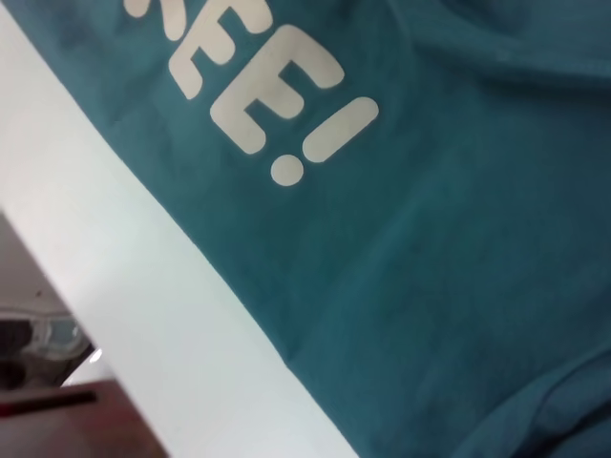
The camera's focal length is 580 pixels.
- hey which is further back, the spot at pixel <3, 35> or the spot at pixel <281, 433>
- the spot at pixel <3, 35>
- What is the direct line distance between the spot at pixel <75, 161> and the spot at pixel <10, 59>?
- about 80 mm
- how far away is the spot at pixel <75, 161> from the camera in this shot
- about 303 mm
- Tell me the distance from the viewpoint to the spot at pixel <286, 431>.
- about 247 mm
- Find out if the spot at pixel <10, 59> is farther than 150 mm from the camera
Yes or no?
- yes
